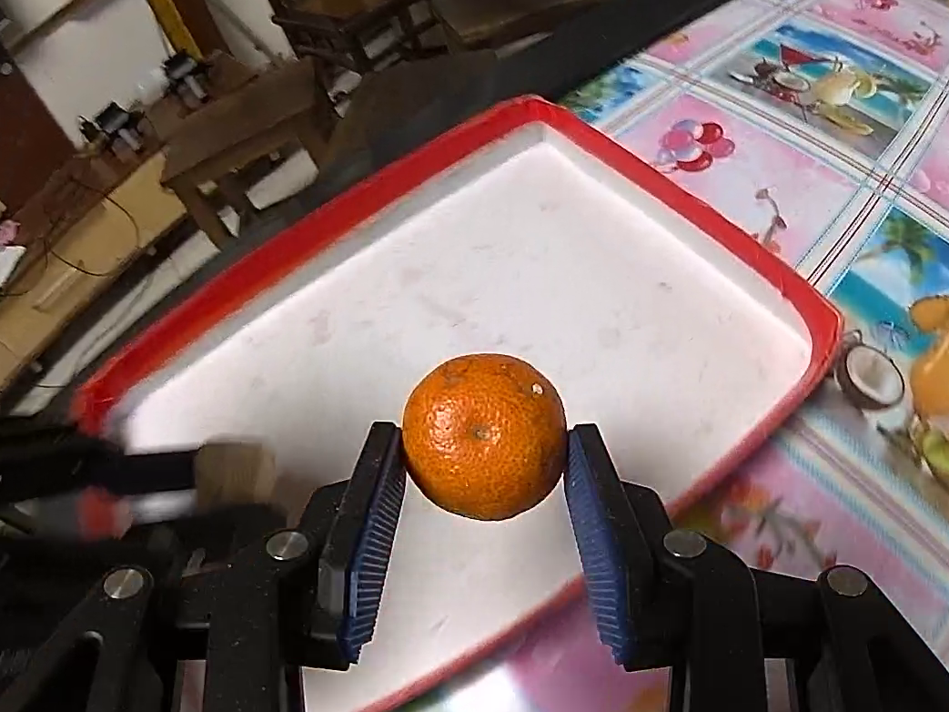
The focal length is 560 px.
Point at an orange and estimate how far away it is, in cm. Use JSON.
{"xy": [483, 426], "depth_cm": 11.6}
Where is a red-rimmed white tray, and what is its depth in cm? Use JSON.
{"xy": [519, 233], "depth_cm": 27.0}
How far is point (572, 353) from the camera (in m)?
0.22
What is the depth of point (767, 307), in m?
0.21
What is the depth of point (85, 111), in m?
1.50
